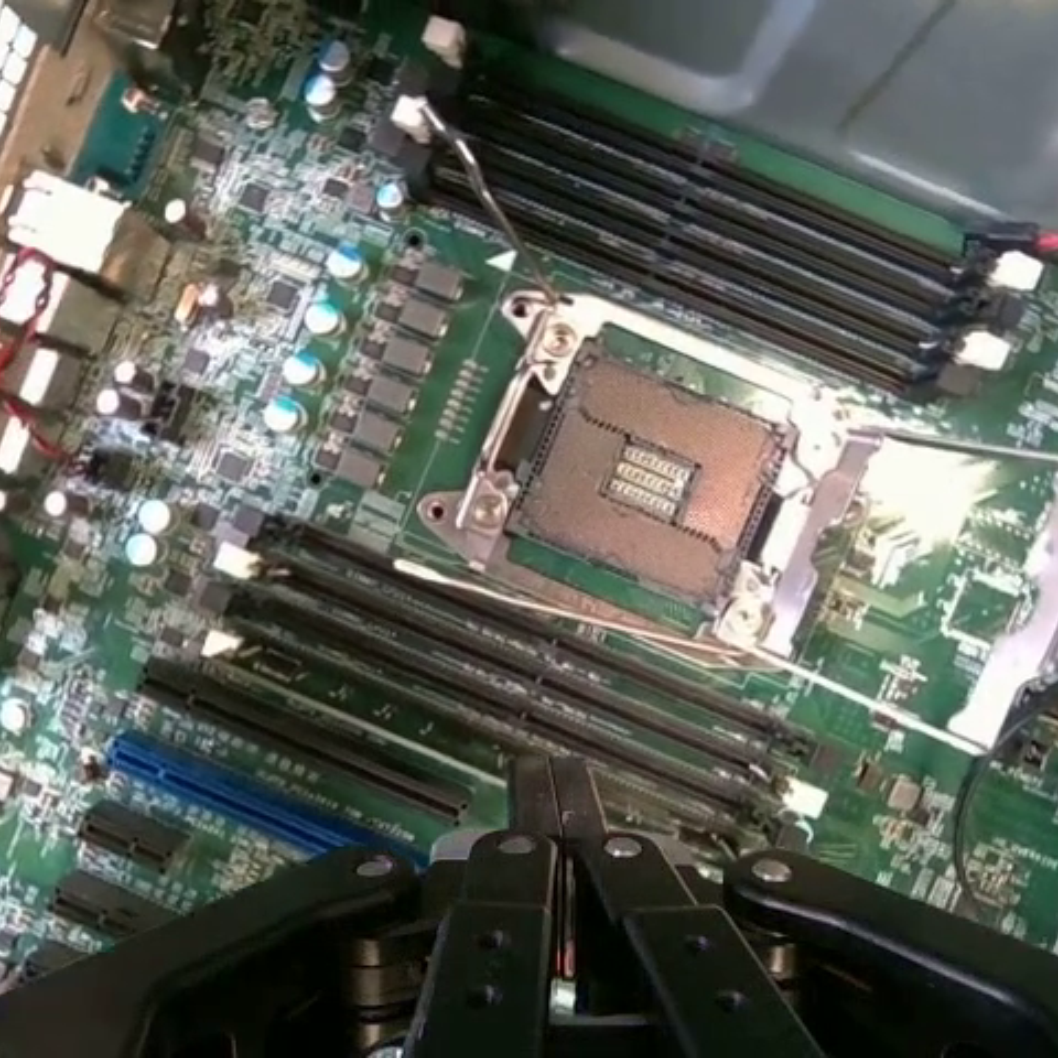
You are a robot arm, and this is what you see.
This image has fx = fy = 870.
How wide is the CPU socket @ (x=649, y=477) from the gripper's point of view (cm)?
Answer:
5.9 cm.
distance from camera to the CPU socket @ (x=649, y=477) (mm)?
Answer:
222 mm.
